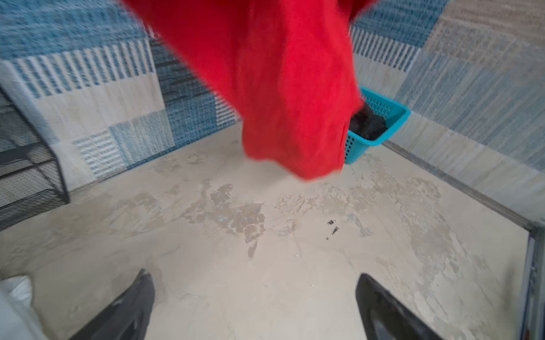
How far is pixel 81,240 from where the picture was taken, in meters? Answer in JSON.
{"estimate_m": 0.354}
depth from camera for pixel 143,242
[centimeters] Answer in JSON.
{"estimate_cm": 37.1}
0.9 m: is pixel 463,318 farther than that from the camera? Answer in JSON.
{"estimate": false}
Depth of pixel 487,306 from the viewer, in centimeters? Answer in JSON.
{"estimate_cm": 40.0}
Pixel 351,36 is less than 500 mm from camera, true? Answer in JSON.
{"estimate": false}
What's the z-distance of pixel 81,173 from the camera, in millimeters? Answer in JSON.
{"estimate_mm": 423}
